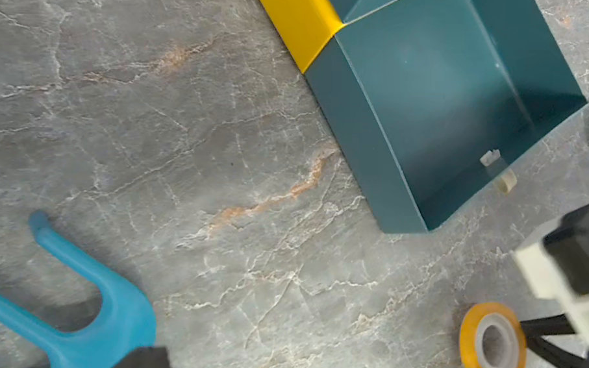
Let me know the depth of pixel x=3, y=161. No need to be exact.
Depth: 10 inches.
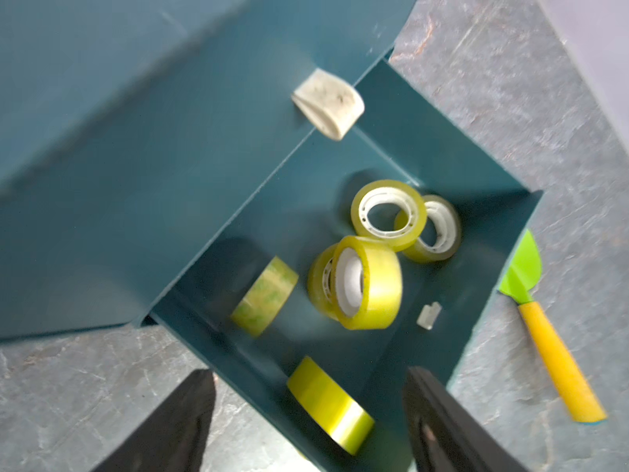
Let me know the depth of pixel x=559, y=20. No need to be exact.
Depth: 19 inches.
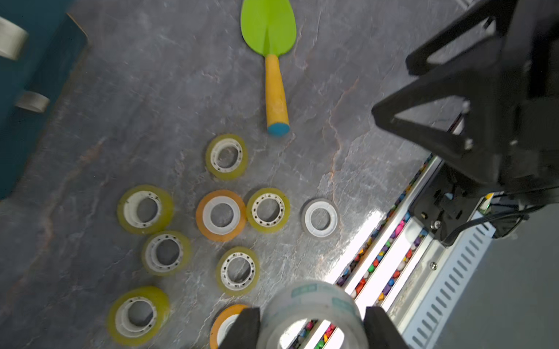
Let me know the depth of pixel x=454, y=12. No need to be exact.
Depth: 14 inches.
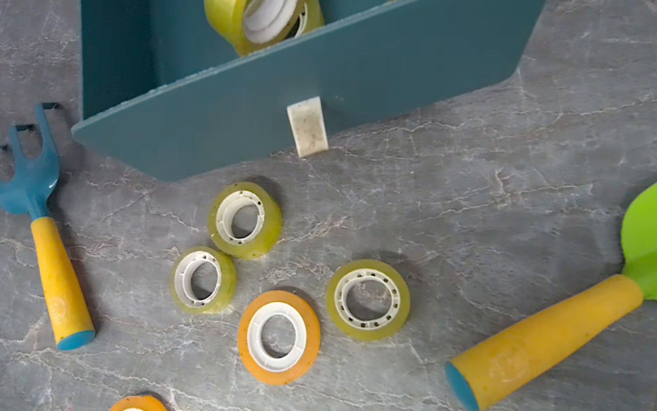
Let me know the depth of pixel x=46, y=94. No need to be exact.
Depth: 14 inches.
